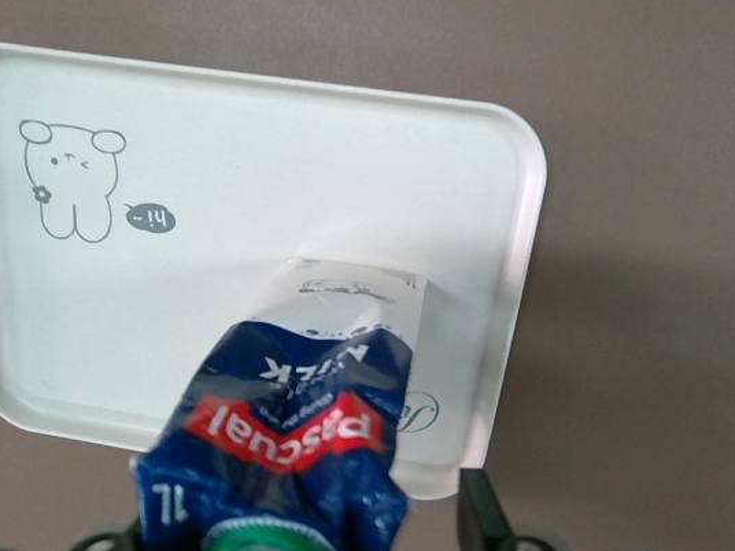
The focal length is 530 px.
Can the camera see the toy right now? nope
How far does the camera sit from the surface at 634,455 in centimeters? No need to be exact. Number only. 30
